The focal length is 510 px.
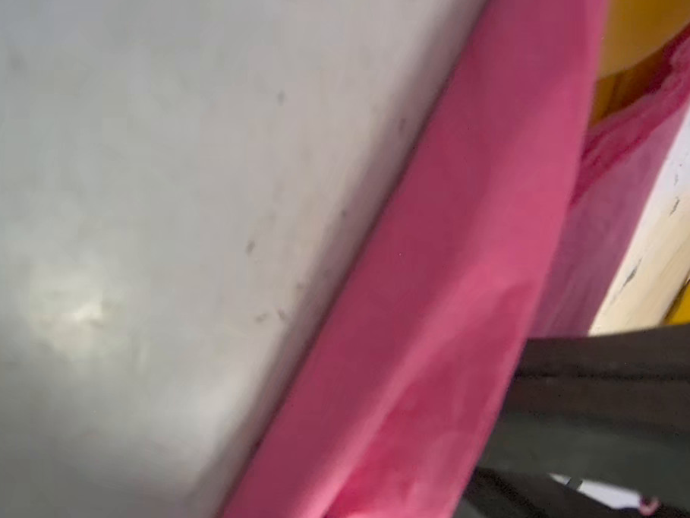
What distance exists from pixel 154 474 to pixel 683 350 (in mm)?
72

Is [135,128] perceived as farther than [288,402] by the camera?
No

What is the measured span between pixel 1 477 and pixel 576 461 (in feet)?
0.22

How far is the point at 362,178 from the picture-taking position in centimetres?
6.6

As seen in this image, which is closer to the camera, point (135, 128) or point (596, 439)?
point (135, 128)

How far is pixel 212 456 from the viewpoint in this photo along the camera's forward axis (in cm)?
6.5

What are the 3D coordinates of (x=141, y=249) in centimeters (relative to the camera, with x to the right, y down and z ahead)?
(-1.9, -0.1, 4.6)

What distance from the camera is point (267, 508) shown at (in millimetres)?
68

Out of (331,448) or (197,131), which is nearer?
(197,131)

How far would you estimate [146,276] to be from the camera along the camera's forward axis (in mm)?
47

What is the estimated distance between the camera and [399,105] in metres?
0.07

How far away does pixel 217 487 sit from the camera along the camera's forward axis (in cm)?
6.8

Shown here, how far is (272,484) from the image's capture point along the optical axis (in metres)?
0.07

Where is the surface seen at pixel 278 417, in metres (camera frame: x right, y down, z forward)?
(-0.010, 0.021, 0.071)

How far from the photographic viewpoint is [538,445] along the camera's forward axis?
2.77 inches

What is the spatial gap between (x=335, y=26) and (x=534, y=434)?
0.177 feet

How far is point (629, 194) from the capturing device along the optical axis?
0.314 feet

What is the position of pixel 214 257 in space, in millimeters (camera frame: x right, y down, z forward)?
(-14, 0, 52)

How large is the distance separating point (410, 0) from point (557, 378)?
49 mm

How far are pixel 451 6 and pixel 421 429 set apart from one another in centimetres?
5.2
